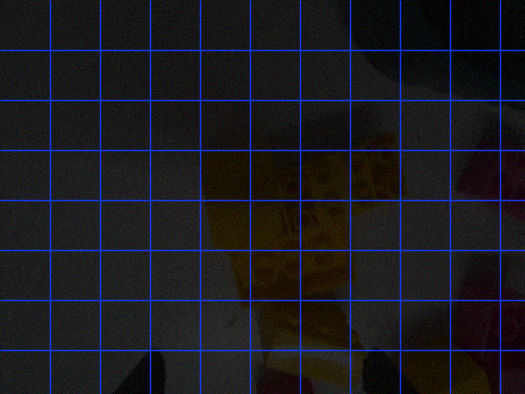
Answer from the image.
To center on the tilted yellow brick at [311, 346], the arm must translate right.
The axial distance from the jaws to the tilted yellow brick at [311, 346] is 0.04 meters.
